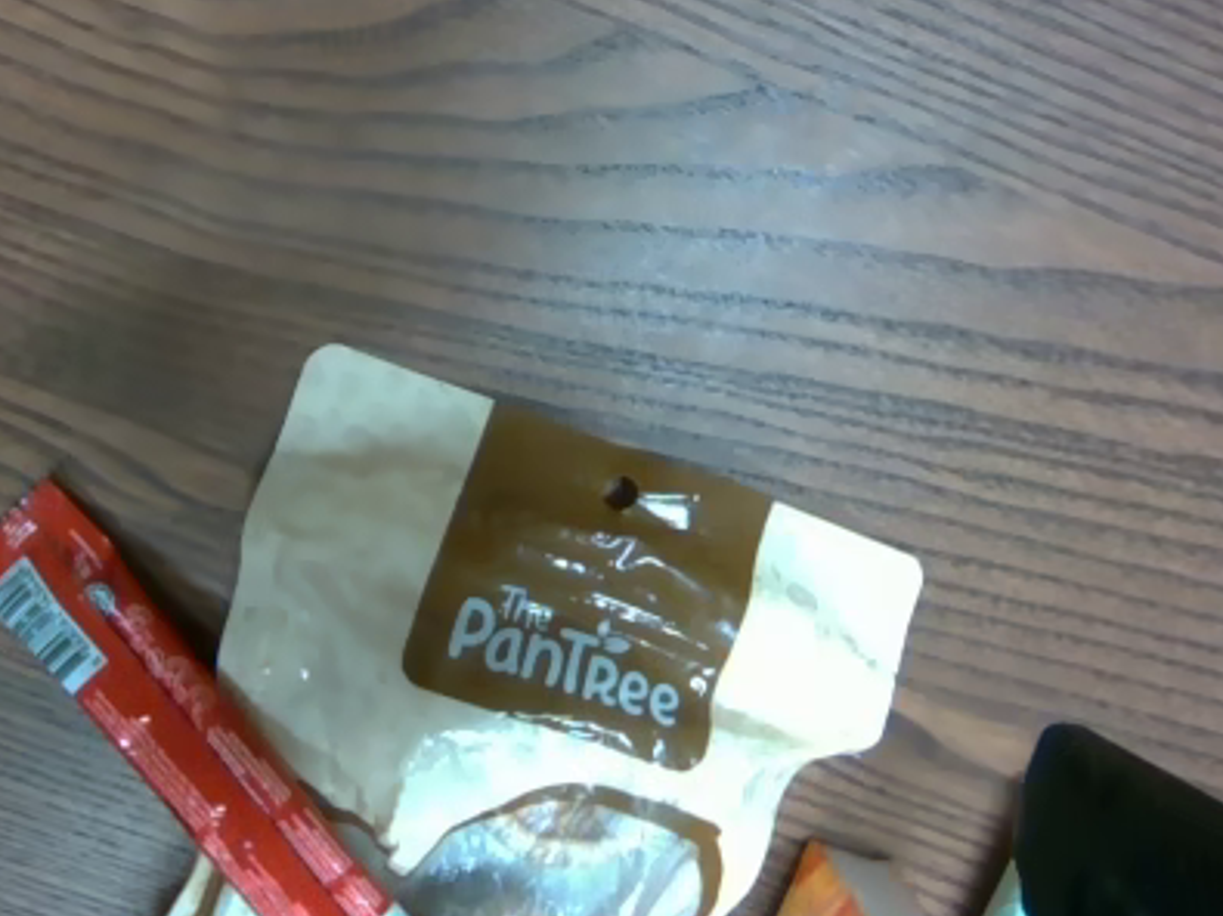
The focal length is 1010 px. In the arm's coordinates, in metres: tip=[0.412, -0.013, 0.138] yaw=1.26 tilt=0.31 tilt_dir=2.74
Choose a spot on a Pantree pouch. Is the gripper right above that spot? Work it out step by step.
Pantree pouch: at (552, 645)
Where the gripper would land: (450, 494)
Offset right in the image ≈ 0.021 m
Offset up in the image ≈ -0.031 m
Image right, in the arm's axes = (cos(yaw), sin(yaw)) = (cos(1.26), sin(1.26)) = (0.306, 0.952)
Image up, in the arm's axes = (-sin(yaw), cos(yaw)) = (-0.952, 0.306)
Move = offset right × image right + offset up × image up = 0.021 × (0.306, 0.952) + (-0.031) × (-0.952, 0.306) = (0.036, 0.011) m
New position = tip + move = (0.412, -0.013) + (0.036, 0.011) = (0.448, -0.002) m
Distance to move = √(0.036² + 0.011²) = 0.038 m
Lined up (within 0.02 m)? 0.038 ≥ 0.02, so no
